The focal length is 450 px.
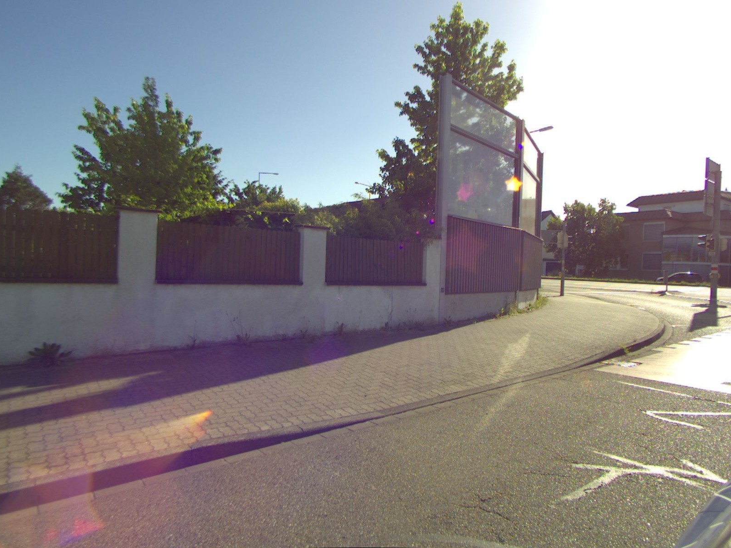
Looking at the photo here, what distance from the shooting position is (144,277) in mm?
6565

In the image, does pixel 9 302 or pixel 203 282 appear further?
pixel 203 282

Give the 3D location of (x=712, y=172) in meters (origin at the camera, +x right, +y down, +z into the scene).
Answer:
(17.41, -4.88, 22.72)

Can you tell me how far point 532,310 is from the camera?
13157mm

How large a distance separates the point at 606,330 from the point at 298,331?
22.6ft

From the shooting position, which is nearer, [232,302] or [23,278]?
[23,278]

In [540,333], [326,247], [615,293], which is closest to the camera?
[326,247]

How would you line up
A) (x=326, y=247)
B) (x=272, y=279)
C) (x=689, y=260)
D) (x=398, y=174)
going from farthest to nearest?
(x=689, y=260)
(x=398, y=174)
(x=326, y=247)
(x=272, y=279)

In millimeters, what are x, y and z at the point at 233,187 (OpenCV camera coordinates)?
(-13321, -8341, 45604)

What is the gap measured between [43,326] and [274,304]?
328 cm

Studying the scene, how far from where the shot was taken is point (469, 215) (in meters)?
11.2

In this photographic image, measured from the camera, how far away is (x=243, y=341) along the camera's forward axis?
24.3 ft

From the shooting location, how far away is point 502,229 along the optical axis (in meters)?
12.2

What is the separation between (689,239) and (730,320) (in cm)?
5197

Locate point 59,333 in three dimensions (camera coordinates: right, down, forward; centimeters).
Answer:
(-403, 75, 598)

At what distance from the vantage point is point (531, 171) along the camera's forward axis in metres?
14.8

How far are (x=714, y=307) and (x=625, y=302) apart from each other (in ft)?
9.47

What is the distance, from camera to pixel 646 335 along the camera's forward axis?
9587 millimetres

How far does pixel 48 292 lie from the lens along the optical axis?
5.86 m

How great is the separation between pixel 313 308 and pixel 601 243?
196ft

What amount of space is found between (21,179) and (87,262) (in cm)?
1782

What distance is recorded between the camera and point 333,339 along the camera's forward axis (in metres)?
8.09

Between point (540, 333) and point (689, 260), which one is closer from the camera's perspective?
point (540, 333)
